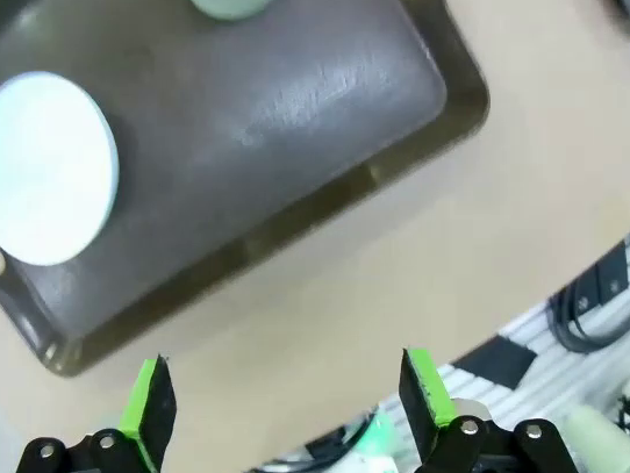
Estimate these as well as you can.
Prompt: Estimate depth: the spot at (x=472, y=26). (in millimetres) Roughly is fine. Use a full sentence.
Response: In this image, the depth of the spot at (x=472, y=26) is roughly 273 mm.

Prompt: Tell me how far into the scene the pale blue bowl at (x=44, y=167) sits, measured from the camera. (in millimetres) Roughly is fine. Use a full sentence.
Response: Relative to the camera, the pale blue bowl at (x=44, y=167) sits at a depth of 220 mm.

Prompt: Tell me how far into the scene the spot at (x=116, y=330) sits, measured from the camera. (in millimetres) Roughly is fine. Use a full sentence.
Response: The distance from the camera to the spot at (x=116, y=330) is 286 mm.

Prompt: Which is further into the scene, the spot at (x=44, y=81) or the spot at (x=609, y=64)? Use a full sentence.
Response: For the spot at (x=44, y=81) versus the spot at (x=609, y=64), the deeper object is the spot at (x=609, y=64).

Prompt: I'd like the distance from the camera to the spot at (x=541, y=97). (in millimetres) Roughly is fine. Use a full sentence.
Response: From the look of it, the spot at (x=541, y=97) is 289 mm from the camera.

Prompt: whether the spot at (x=567, y=320) is farther from the viewer than the spot at (x=78, y=380)
Response: yes

